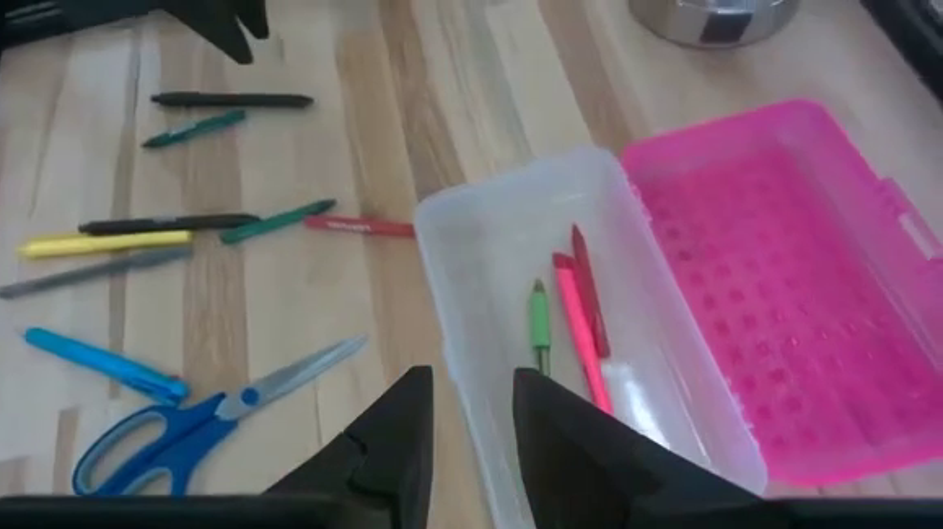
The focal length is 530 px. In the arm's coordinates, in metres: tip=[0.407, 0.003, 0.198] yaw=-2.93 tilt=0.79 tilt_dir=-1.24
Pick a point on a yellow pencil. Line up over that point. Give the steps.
Yellow pencil: at (54, 244)
Spot straight below the gripper: (487, 477)
Offset right in the picture ≈ -0.316 m
Offset up in the picture ≈ 0.169 m
Picture right, in the arm's axes = (cos(yaw), sin(yaw)) = (cos(-2.93), sin(-2.93)) = (-0.978, -0.210)
Picture up, in the arm's axes = (-sin(yaw), cos(yaw)) = (0.210, -0.978)
Move = offset right × picture right + offset up × picture up = -0.316 × (-0.978, -0.210) + 0.169 × (0.210, -0.978) = (0.345, -0.099) m
New position = tip + move = (0.407, 0.003) + (0.345, -0.099) = (0.752, -0.096) m
Distance to move = √(0.345² + (-0.099)²) = 0.359 m
Lined up to begin with (within 0.02 m)? 0.359 ≥ 0.02, so no
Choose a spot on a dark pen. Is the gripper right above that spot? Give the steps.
Dark pen: at (217, 220)
Spot straight below the gripper: (487, 477)
Offset right in the picture ≈ -0.189 m
Offset up in the picture ≈ 0.182 m
Picture right, in the arm's axes = (cos(yaw), sin(yaw)) = (cos(-2.93), sin(-2.93)) = (-0.978, -0.210)
Picture up, in the arm's axes = (-sin(yaw), cos(yaw)) = (0.210, -0.978)
Move = offset right × picture right + offset up × picture up = -0.189 × (-0.978, -0.210) + 0.182 × (0.210, -0.978) = (0.223, -0.138) m
New position = tip + move = (0.407, 0.003) + (0.223, -0.138) = (0.630, -0.135) m
Distance to move = √(0.223² + (-0.138)²) = 0.262 m
Lined up (within 0.02 m)? 0.262 ≥ 0.02, so no
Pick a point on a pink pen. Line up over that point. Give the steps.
Pink pen: at (564, 262)
Spot straight below the gripper: (487, 477)
Offset right in the picture ≈ 0.053 m
Offset up in the picture ≈ 0.128 m
Picture right, in the arm's axes = (cos(yaw), sin(yaw)) = (cos(-2.93), sin(-2.93)) = (-0.978, -0.210)
Picture up, in the arm's axes = (-sin(yaw), cos(yaw)) = (0.210, -0.978)
Move = offset right × picture right + offset up × picture up = 0.053 × (-0.978, -0.210) + 0.128 × (0.210, -0.978) = (-0.025, -0.136) m
New position = tip + move = (0.407, 0.003) + (-0.025, -0.136) = (0.382, -0.133) m
Distance to move = √((-0.025)² + (-0.136)²) = 0.138 m
Lined up to begin with (within 0.02 m)? 0.138 ≥ 0.02, so no
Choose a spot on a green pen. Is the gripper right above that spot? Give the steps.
Green pen: at (276, 222)
Spot straight below the gripper: (487, 477)
Offset right in the picture ≈ -0.144 m
Offset up in the picture ≈ 0.178 m
Picture right, in the arm's axes = (cos(yaw), sin(yaw)) = (cos(-2.93), sin(-2.93)) = (-0.978, -0.210)
Picture up, in the arm's axes = (-sin(yaw), cos(yaw)) = (0.210, -0.978)
Move = offset right × picture right + offset up × picture up = -0.144 × (-0.978, -0.210) + 0.178 × (0.210, -0.978) = (0.178, -0.144) m
New position = tip + move = (0.407, 0.003) + (0.178, -0.144) = (0.585, -0.141) m
Distance to move = √(0.178² + (-0.144)²) = 0.229 m
Lined up (within 0.02 m)? 0.229 ≥ 0.02, so no
